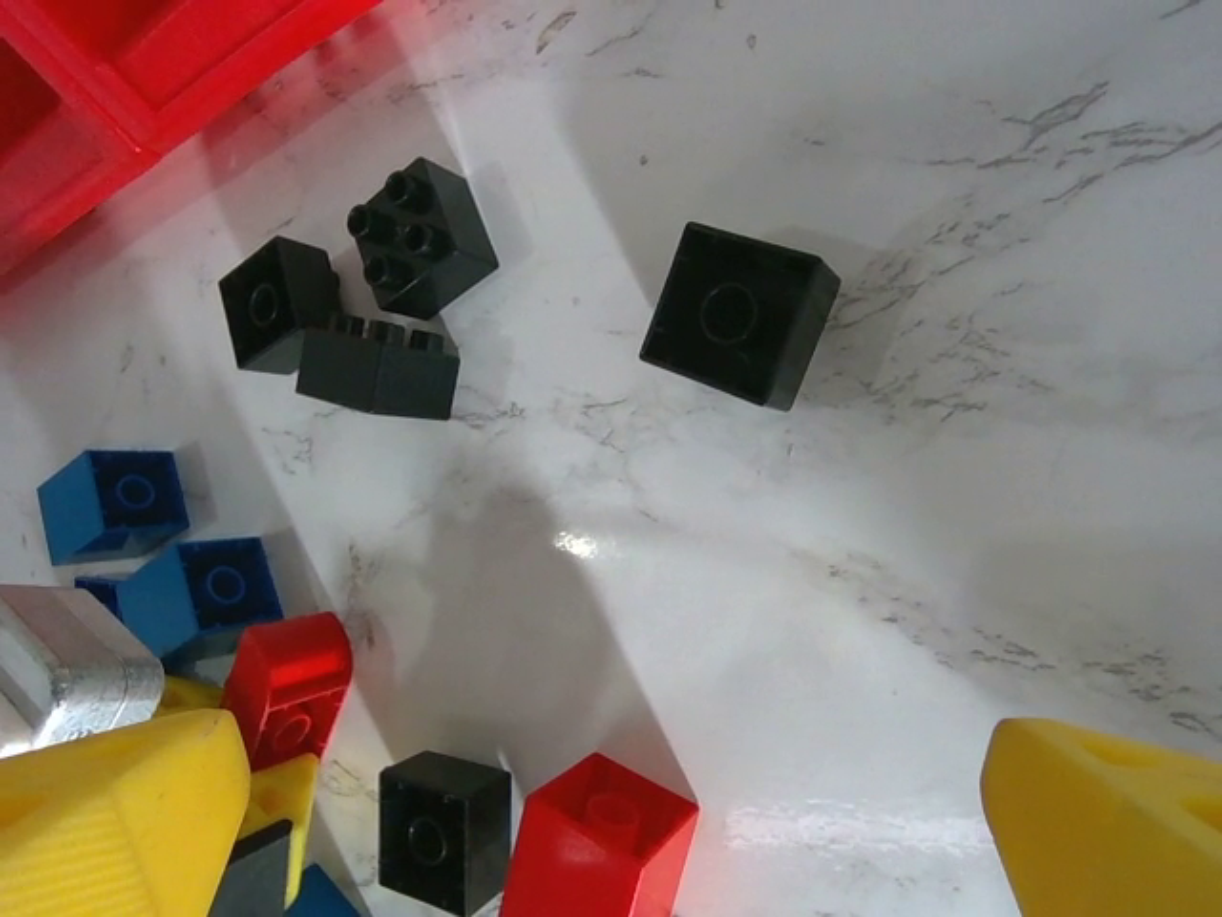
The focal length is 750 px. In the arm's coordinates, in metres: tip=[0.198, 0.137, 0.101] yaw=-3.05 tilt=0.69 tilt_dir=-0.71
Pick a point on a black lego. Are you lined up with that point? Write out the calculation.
Black lego: pixel (443, 828)
Where the gripper would land if it went straight down: (813, 638)
Offset right in the image ≈ -0.091 m
Offset up in the image ≈ -0.055 m
Image right, in the arm's axes = (cos(yaw), sin(yaw)) = (cos(-3.05), sin(-3.05)) = (-0.996, -0.091)
Image up, in the arm's axes = (-sin(yaw), cos(yaw)) = (0.091, -0.996)
Move = offset right * image right + offset up * image up = -0.091 * (-0.996, -0.091) + (-0.055) * (0.091, -0.996) = (0.086, 0.063) m
Target = tip + move = (0.198, 0.137) + (0.086, 0.063) = (0.284, 0.200) m
Length of the move = sqrt(0.086^2 + 0.063^2) = 0.107 m
Lined up (within 0.02 m)? 0.107 >= 0.02, so no
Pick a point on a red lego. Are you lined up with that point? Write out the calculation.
Red lego: pixel (600, 835)
Where the gripper would land if it went straight down: (813, 638)
Offset right in the image ≈ -0.039 m
Offset up in the image ≈ -0.043 m
Image right, in the arm's axes = (cos(yaw), sin(yaw)) = (cos(-3.05), sin(-3.05)) = (-0.996, -0.091)
Image up, in the arm's axes = (-sin(yaw), cos(yaw)) = (0.091, -0.996)
Move = offset right * image right + offset up * image up = -0.039 * (-0.996, -0.091) + (-0.043) * (0.091, -0.996) = (0.035, 0.046) m
Target = tip + move = (0.198, 0.137) + (0.035, 0.046) = (0.233, 0.183) m
Length of the move = sqrt(0.035^2 + 0.046^2) = 0.058 m
Lined up (within 0.02 m)? 0.058 >= 0.02, so no
